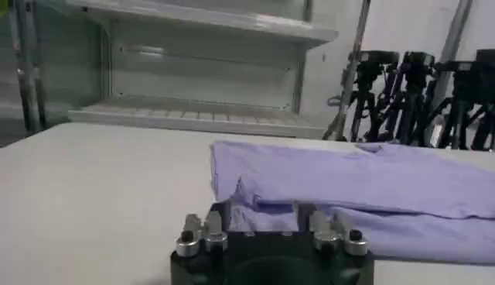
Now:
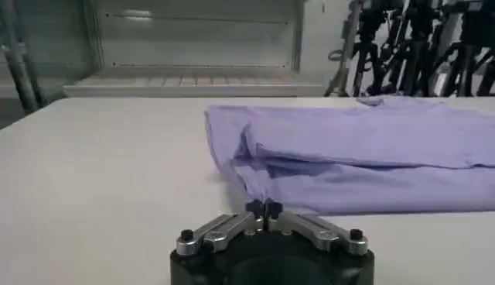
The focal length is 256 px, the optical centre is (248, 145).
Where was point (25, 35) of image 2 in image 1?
[41, 61]
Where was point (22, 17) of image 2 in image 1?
[42, 46]
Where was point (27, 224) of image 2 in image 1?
out of view
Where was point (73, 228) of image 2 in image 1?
out of view
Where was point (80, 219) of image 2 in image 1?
out of view
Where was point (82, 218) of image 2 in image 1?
out of view
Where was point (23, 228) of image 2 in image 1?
out of view
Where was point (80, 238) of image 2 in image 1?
out of view
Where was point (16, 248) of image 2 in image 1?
out of view
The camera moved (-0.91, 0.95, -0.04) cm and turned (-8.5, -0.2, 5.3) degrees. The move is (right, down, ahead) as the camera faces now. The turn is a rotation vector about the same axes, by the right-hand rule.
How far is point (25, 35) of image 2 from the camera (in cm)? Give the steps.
Same point in image 1: (41, 61)
Lens distortion: small
Without the rotation = (41, 61) rotated by (8.5, 0.2, -5.3) degrees = (22, 38)
Parallax in x = 22 - 25 = -3 px, too small to triangulate
Estimated depth ≈ 67.9 cm
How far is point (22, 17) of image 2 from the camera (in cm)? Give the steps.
Same point in image 1: (42, 46)
Lens distortion: small
Without the rotation = (42, 46) rotated by (8.5, 0.2, -5.3) degrees = (19, 21)
Parallax in y = 21 - 17 = 4 px, too small to triangulate
Estimated depth ≈ 66.7 cm
